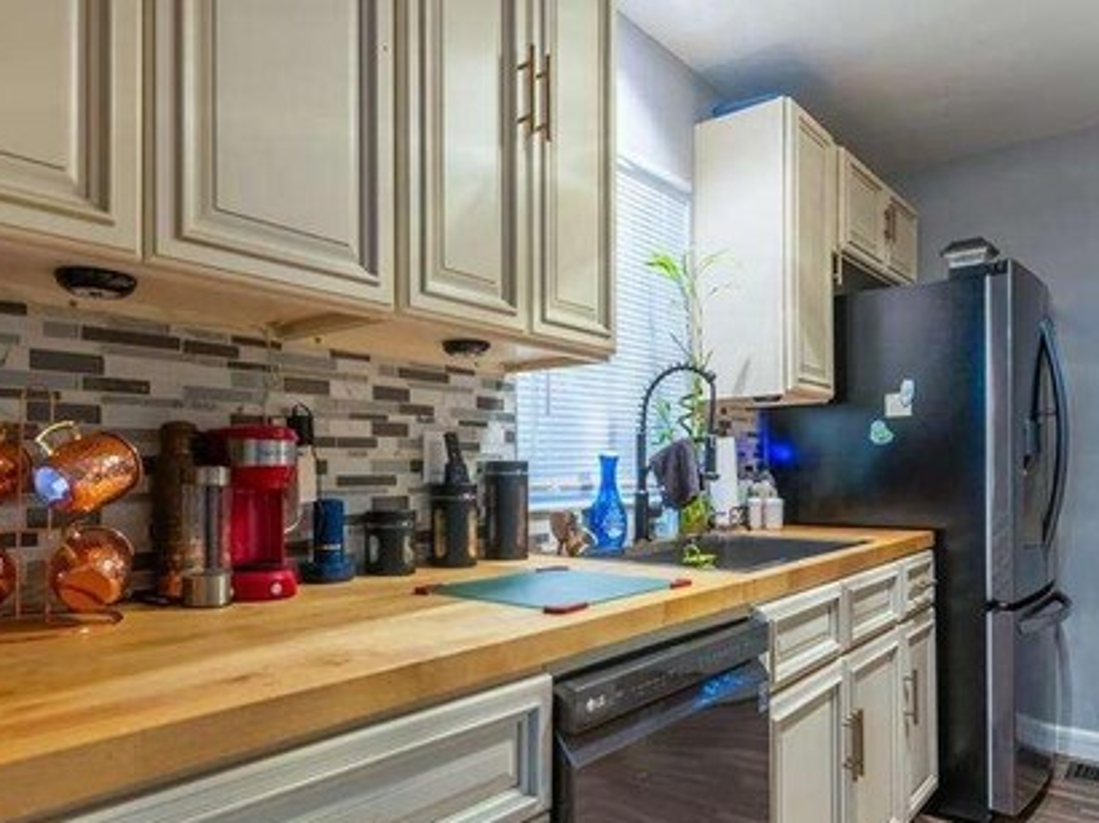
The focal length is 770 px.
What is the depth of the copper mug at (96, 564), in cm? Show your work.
Endpoints: (91, 524), (91, 613)
Actual size ~ 12.3 cm
Size in pixels = 613 - 524 = 89 px
Distance = focal length * actual size / size in pixels = 770 * 12.3 / 89 = 106.4 cm
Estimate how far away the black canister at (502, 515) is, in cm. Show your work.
Endpoints: (505, 459), (505, 560)
Actual size ~ 23.2 cm
Size in pixels = 560 - 459 = 101 px
Distance = focal length * actual size / size in pixels = 770 * 23.2 / 101 = 176.9 cm
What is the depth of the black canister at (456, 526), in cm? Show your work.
Endpoints: (453, 485), (455, 568)
Actual size ~ 17.8 cm
Size in pixels = sqrt((455 - 453)**2 + (568 - 485)**2) = 83 px
Distance = focal length * actual size / size in pixels = 770 * 17.8 / 83 = 165.1 cm
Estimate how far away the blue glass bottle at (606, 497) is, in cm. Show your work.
Endpoints: (602, 454), (609, 553)
Actual size ~ 26.8 cm
Size in pixels = sqrt((609 - 602)**2 + (553 - 454)**2) = 99 px
Distance = focal length * actual size / size in pixels = 770 * 26.8 / 99 = 208.4 cm
